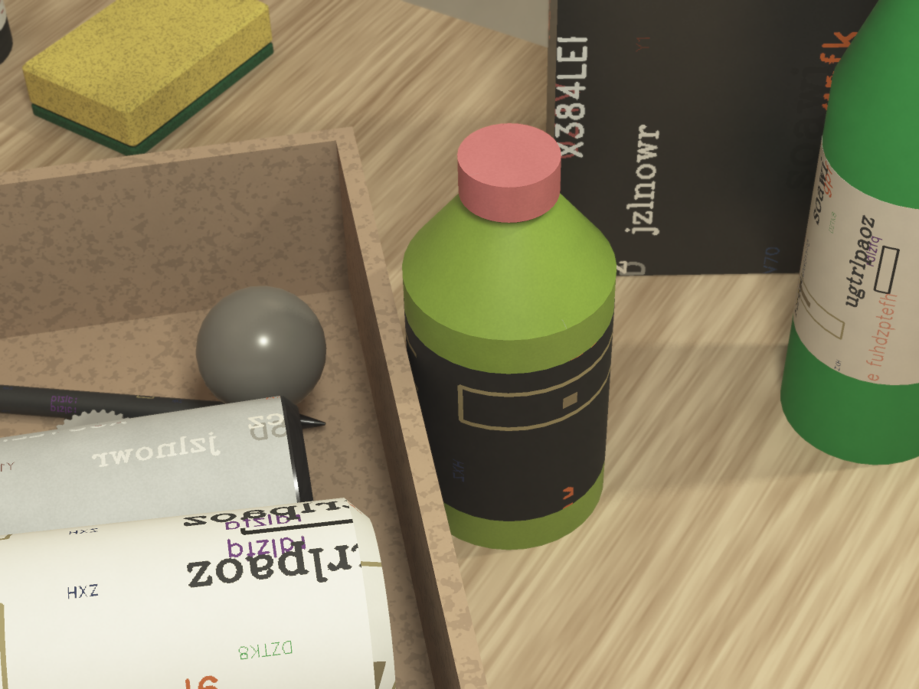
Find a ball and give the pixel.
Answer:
(260,346)

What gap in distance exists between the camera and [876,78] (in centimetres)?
48.4

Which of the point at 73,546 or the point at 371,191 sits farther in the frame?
the point at 371,191

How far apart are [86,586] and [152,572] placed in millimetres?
17

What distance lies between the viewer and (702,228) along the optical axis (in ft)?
2.075

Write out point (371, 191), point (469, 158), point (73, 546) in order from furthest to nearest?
1. point (371, 191)
2. point (469, 158)
3. point (73, 546)

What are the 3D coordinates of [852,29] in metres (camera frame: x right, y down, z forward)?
(0.135, -0.108, 0.570)

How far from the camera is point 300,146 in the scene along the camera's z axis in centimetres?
59.2

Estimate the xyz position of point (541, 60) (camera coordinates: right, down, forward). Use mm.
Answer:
(37, -129, 756)

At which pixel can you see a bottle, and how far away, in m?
[511, 344], 0.487 m

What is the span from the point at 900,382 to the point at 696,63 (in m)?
0.131

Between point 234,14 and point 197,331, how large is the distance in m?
0.181

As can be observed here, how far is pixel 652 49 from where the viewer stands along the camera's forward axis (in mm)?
575

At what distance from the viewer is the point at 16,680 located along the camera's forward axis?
16.27 inches

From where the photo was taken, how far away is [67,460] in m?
0.494

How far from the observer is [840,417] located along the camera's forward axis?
22.32 inches

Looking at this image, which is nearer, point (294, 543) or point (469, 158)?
point (294, 543)

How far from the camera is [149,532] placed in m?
0.443

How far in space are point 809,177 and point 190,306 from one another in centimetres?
23.8
